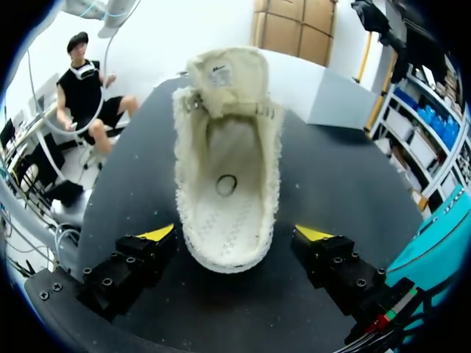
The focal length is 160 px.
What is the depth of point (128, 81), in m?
1.062
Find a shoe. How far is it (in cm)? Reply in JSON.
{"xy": [241, 156], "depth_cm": 20.1}
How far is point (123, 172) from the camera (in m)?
0.176
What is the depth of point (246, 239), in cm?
12.4
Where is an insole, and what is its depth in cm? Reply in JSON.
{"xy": [229, 209], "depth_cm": 14.5}
